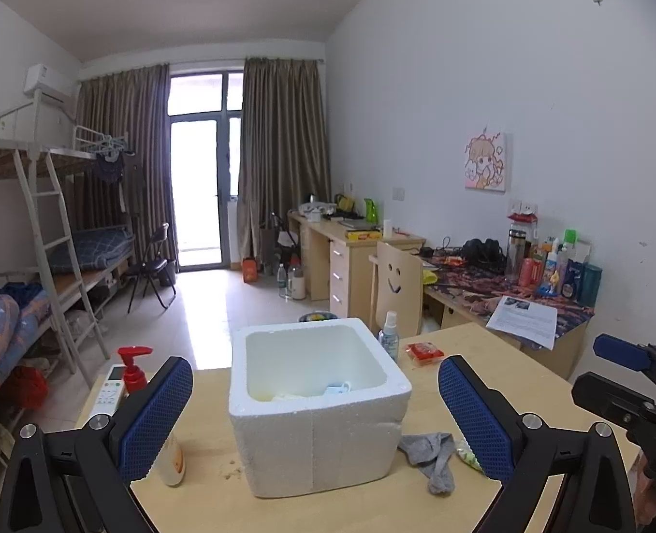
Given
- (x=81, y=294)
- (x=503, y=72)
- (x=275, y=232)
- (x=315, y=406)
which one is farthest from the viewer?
(x=275, y=232)

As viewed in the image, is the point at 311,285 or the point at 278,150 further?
the point at 278,150

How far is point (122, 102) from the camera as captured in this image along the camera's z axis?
262.2 cm

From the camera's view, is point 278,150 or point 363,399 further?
point 278,150

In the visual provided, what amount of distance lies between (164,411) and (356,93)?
3194mm

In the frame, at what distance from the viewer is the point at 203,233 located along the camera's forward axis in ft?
11.896

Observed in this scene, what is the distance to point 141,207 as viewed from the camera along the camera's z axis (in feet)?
9.955

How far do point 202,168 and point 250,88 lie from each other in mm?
1201

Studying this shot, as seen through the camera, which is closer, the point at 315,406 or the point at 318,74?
the point at 315,406

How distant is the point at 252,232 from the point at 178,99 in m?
2.066

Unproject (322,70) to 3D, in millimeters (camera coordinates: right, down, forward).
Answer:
(-43, -2644, 3385)

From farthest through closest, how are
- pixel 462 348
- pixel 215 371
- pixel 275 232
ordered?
1. pixel 275 232
2. pixel 462 348
3. pixel 215 371

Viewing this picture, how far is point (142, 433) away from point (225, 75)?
4.183 m

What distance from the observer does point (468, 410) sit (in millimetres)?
83

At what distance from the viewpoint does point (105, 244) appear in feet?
8.228

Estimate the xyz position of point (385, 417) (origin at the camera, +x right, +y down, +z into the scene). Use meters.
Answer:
(0.060, 0.153, 0.272)

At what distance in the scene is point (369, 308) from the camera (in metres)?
1.935

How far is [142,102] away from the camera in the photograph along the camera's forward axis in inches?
107.20

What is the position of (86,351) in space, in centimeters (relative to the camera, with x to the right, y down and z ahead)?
(-180.9, 63.7, 162.2)

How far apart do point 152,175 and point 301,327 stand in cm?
356.3

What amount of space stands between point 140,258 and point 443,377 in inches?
150.62

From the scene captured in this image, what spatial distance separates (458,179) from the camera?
1.571 m

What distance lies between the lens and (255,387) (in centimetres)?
40.2
